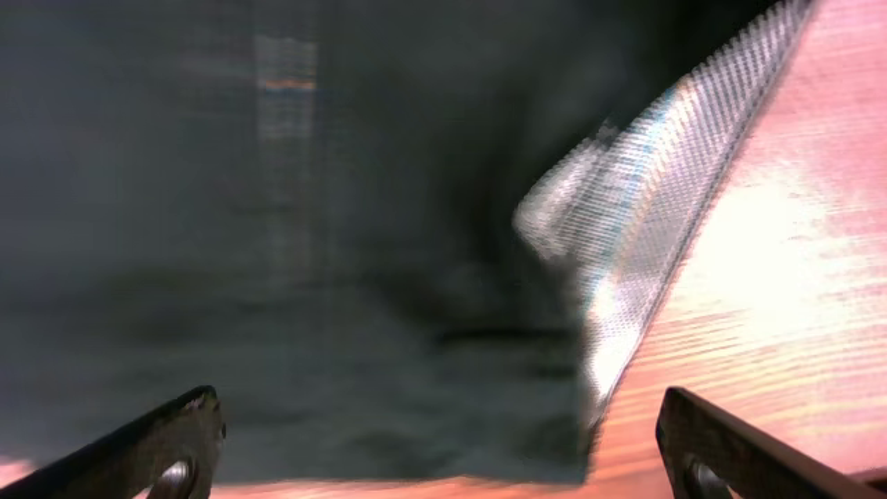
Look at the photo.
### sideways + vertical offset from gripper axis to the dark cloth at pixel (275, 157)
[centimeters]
5.6 centimeters left; 3.4 centimeters up

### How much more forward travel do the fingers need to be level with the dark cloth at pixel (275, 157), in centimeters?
7.8 centimeters

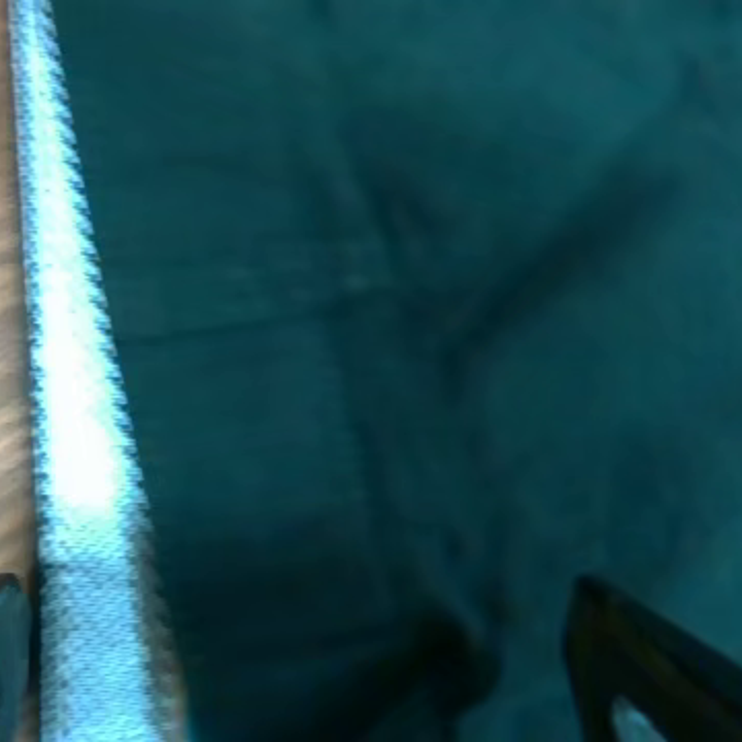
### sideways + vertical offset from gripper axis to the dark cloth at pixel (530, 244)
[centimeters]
4.6 centimeters right; 3.6 centimeters up

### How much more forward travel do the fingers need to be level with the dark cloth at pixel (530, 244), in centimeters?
6.2 centimeters

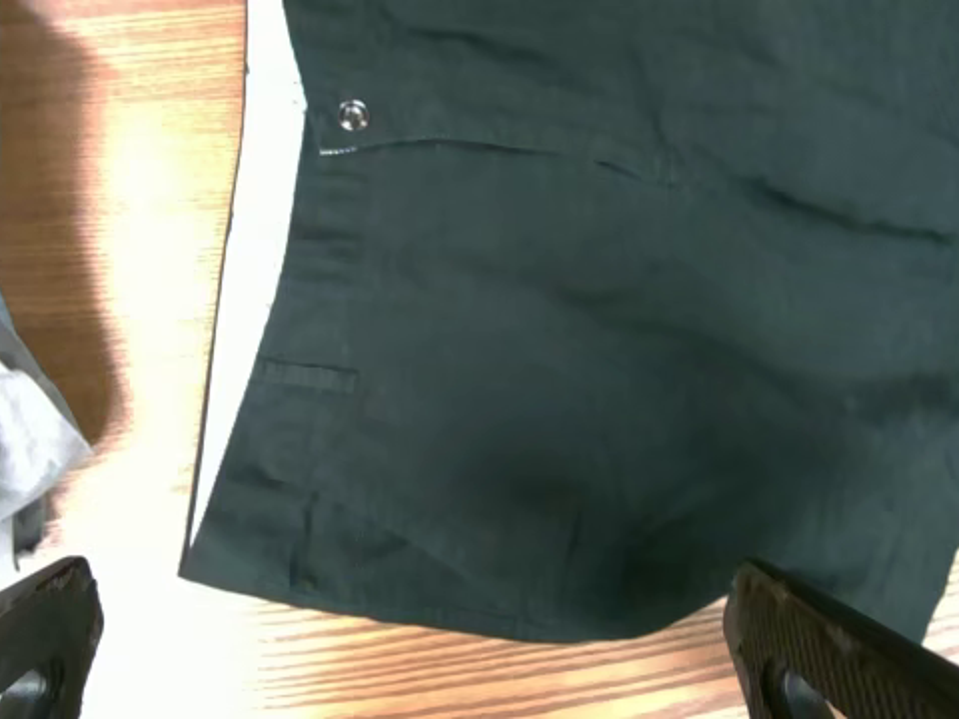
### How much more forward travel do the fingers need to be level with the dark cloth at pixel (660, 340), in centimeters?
25.9 centimeters

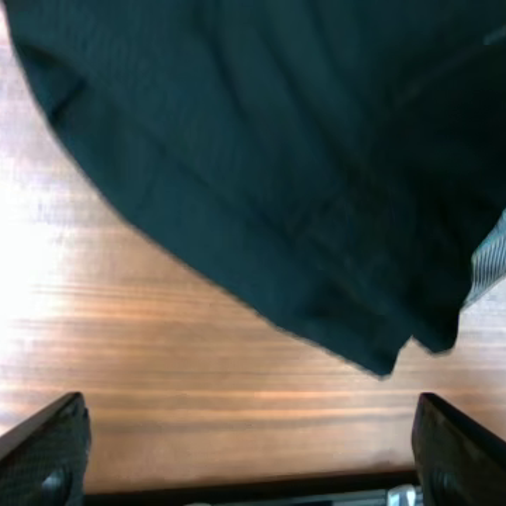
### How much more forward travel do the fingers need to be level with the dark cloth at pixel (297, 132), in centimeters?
15.7 centimeters

